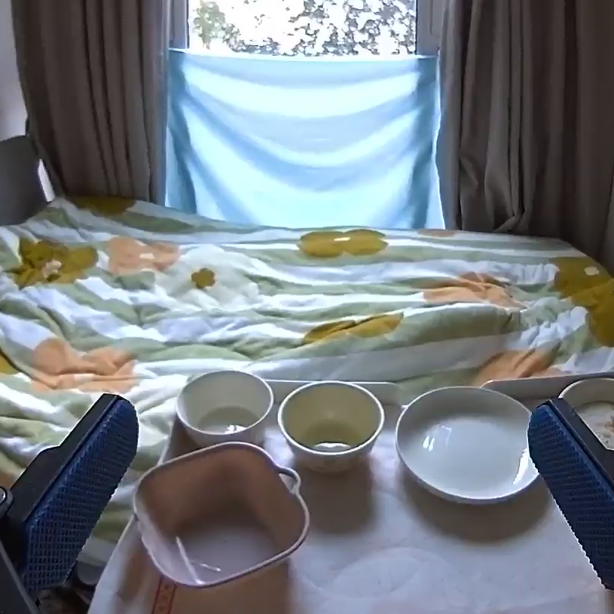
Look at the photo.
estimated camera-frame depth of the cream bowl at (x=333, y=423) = 54.0 centimeters
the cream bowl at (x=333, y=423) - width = 11.6 centimeters
